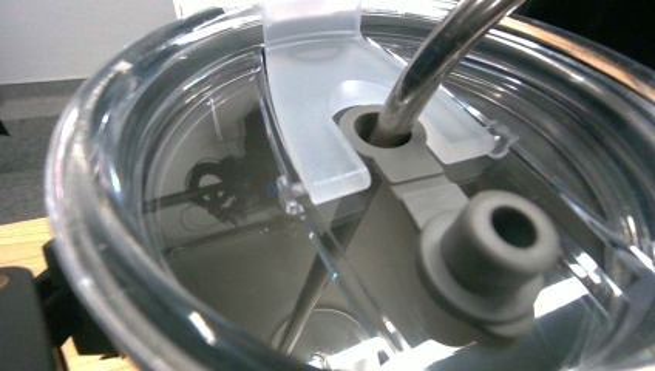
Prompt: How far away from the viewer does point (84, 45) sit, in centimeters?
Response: That's 130.1cm.

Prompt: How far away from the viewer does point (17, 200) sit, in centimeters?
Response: That's 106.0cm.

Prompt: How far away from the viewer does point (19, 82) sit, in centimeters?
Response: That's 133.4cm.

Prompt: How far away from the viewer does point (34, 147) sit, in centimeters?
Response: That's 120.6cm.

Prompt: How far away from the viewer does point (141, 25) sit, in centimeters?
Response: That's 130.7cm.

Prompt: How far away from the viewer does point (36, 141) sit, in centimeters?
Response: That's 122.8cm.

